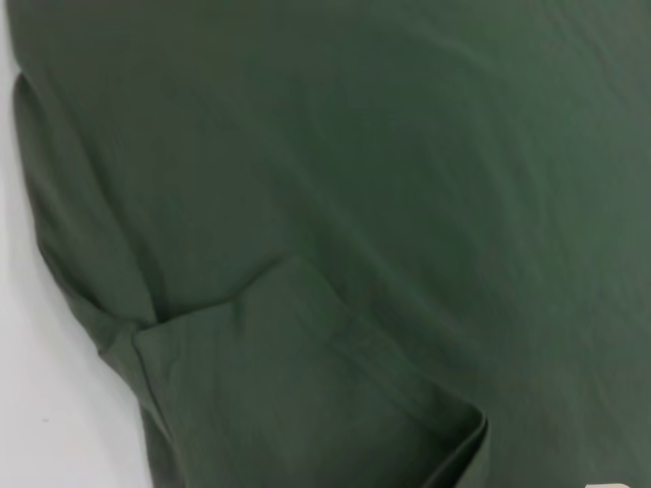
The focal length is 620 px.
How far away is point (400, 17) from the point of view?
15.12 inches

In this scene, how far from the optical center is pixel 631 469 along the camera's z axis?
0.959 ft

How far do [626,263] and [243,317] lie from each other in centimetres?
23.3

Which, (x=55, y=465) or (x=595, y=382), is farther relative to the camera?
(x=595, y=382)

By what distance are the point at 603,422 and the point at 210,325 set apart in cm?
19.5

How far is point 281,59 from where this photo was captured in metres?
0.325

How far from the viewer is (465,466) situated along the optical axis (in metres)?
0.253

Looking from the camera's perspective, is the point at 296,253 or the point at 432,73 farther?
the point at 432,73

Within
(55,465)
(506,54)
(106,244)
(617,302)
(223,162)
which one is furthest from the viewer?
(506,54)

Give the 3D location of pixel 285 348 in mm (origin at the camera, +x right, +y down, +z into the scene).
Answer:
(-13, 40, 248)

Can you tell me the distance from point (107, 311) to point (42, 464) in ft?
0.175

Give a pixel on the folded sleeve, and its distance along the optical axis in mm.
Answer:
(305, 398), 243 mm

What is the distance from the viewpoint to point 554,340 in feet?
1.010

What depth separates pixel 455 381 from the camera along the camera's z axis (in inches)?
10.74

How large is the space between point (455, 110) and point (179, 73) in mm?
158

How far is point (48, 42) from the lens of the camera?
27.2 cm

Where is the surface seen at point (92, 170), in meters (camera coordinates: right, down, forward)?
(-0.090, -0.031, 0.249)

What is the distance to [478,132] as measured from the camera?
0.357 metres
